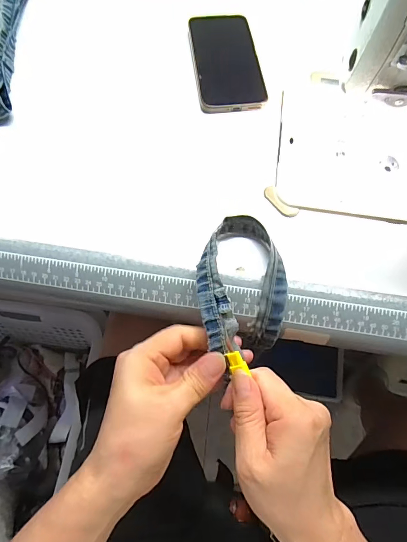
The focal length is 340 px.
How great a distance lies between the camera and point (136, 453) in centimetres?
21.8

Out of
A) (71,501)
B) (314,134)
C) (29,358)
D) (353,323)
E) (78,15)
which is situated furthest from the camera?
(29,358)

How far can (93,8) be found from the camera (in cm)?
50.2

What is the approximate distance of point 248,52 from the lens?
415 mm

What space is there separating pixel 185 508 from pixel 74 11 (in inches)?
25.95

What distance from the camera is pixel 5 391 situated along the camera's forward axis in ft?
2.81

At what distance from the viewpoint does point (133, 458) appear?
21.7 cm

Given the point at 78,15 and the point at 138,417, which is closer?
the point at 138,417

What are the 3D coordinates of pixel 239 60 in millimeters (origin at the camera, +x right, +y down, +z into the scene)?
(43, -250, 406)

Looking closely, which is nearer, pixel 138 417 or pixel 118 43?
pixel 138 417

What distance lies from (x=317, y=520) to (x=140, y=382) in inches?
5.93

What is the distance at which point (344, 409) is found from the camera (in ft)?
3.09

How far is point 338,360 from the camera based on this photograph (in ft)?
3.04

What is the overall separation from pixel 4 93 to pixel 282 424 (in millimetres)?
416

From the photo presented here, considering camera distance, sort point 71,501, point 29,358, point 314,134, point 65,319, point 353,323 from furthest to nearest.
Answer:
point 29,358 → point 65,319 → point 314,134 → point 353,323 → point 71,501

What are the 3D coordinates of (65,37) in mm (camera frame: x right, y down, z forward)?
(-189, -320, 469)

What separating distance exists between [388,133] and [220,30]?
246mm

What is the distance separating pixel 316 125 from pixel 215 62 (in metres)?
0.14

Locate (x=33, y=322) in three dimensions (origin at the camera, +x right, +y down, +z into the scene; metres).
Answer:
(-0.405, 0.123, 0.813)

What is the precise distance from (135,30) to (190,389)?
1.723 ft

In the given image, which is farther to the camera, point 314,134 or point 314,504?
point 314,134

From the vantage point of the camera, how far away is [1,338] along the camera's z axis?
3.002 feet

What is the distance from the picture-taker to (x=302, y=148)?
0.36 m
